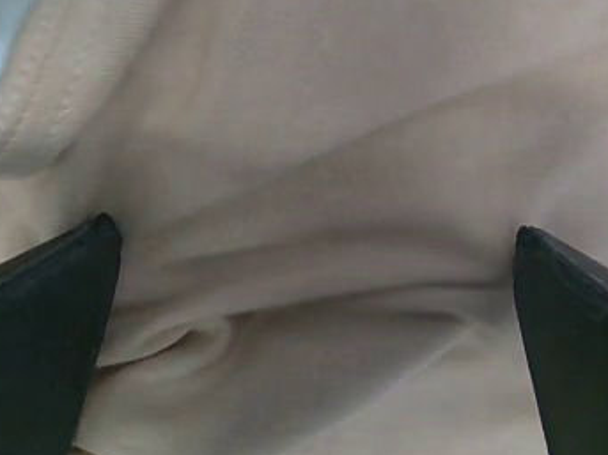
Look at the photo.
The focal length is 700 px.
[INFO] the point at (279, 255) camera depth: 157 mm.
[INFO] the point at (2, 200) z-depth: 140 mm.
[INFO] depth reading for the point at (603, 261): 171 mm.
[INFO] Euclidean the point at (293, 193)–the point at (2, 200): 58 mm.
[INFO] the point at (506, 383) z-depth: 186 mm.
